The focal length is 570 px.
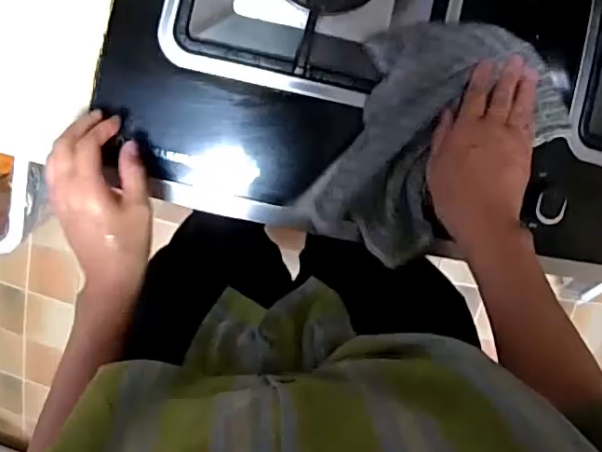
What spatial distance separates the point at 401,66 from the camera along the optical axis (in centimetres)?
49.6

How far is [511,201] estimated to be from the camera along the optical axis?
1.511 ft

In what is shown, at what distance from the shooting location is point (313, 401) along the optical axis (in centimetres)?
32.2

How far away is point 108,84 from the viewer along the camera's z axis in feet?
2.456

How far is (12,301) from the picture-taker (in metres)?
1.403

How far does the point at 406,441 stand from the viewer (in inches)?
10.98

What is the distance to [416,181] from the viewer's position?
522 millimetres

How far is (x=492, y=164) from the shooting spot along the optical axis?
0.468 meters

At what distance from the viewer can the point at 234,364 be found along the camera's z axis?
1.430 ft
